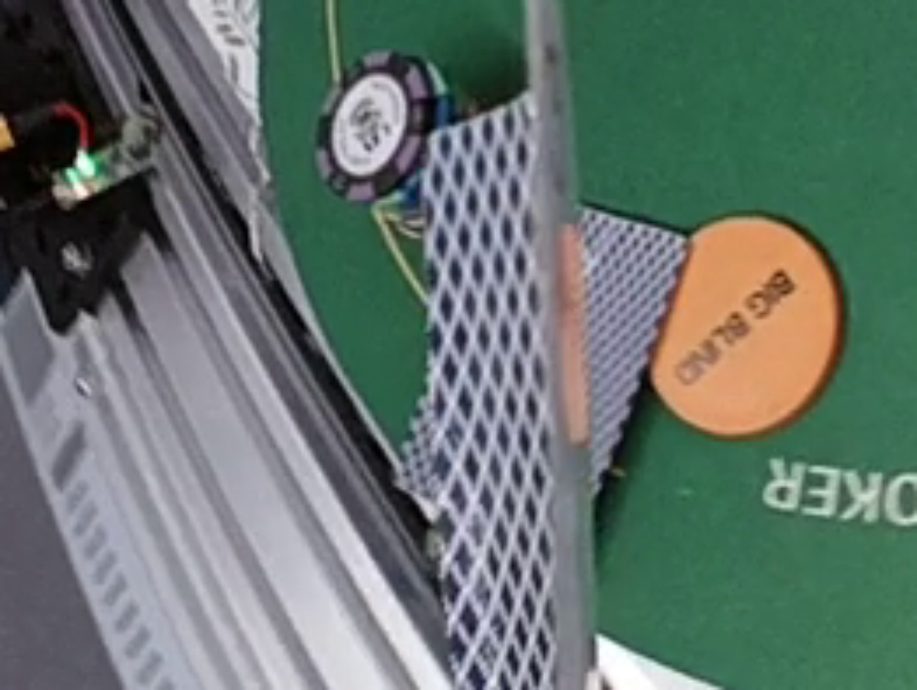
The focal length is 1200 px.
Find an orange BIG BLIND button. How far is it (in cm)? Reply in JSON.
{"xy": [750, 334], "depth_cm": 25.9}
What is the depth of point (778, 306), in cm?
25.6
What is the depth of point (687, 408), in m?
0.26
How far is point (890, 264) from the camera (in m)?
0.25
